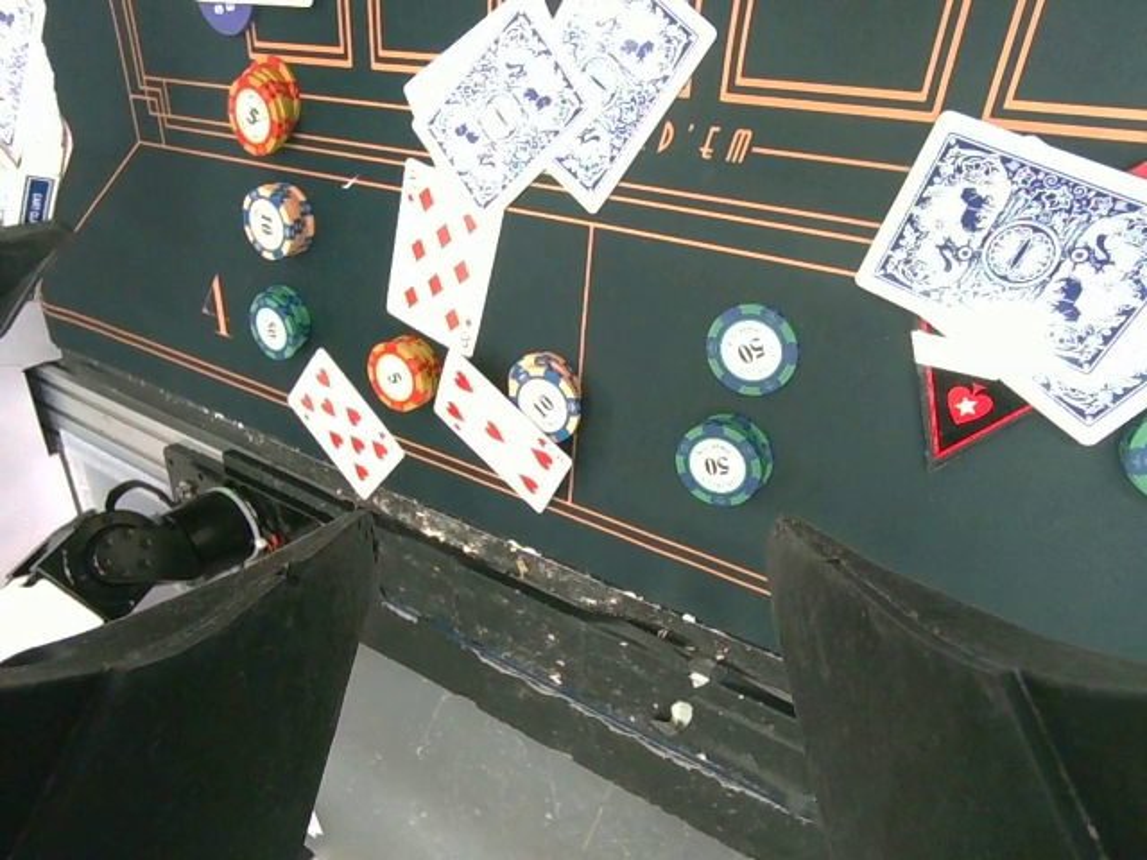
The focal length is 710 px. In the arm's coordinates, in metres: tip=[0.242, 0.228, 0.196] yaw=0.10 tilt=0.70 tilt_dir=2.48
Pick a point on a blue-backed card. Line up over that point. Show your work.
Blue-backed card: at (515, 99)
Spot straight below the gripper: (794, 340)
Error right in the picture ~ -0.135 m
Error up in the picture ~ 0.092 m
Picture right, in the arm's axes = (cos(yaw), sin(yaw)) = (cos(0.10), sin(0.10)) = (0.995, 0.100)
Picture up, in the arm's axes = (-sin(yaw), cos(yaw)) = (-0.100, 0.995)
Move = error right * picture right + error up * picture up = -0.135 * (0.995, 0.100) + 0.092 * (-0.100, 0.995) = (-0.144, 0.078) m
Goal = tip + move = (0.242, 0.228) + (-0.144, 0.078) = (0.098, 0.306) m
Distance to move = sqrt((-0.144)**2 + 0.078**2) = 0.164 m
Lined up to begin with (within 0.02 m)? 0.164 >= 0.02, so no
